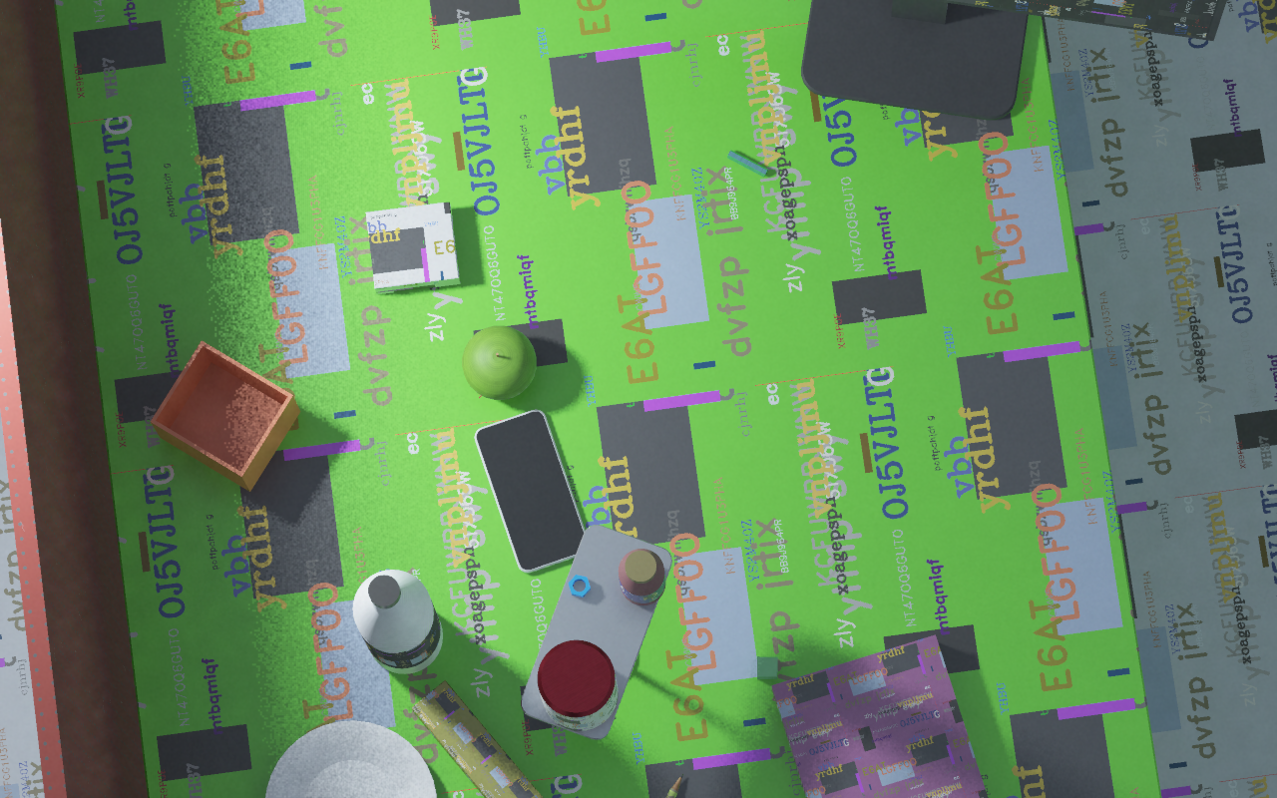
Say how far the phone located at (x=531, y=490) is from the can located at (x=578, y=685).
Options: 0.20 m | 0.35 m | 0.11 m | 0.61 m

0.35 m

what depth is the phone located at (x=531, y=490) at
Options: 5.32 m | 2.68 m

5.32 m

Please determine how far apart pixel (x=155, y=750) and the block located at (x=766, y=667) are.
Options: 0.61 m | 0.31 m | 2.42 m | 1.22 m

0.61 m

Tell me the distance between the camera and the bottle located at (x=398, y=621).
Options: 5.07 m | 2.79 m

5.07 m

